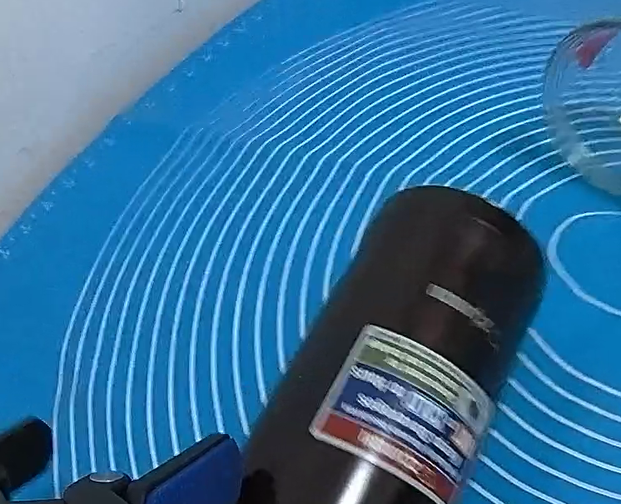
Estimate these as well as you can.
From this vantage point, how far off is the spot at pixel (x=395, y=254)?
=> Approximately 181 mm.
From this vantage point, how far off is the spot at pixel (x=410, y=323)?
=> Approximately 166 mm.
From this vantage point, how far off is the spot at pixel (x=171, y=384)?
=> Approximately 250 mm.
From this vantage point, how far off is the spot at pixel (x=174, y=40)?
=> Approximately 436 mm.
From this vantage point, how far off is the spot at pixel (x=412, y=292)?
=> Approximately 171 mm.
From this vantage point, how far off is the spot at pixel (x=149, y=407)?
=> Approximately 244 mm.
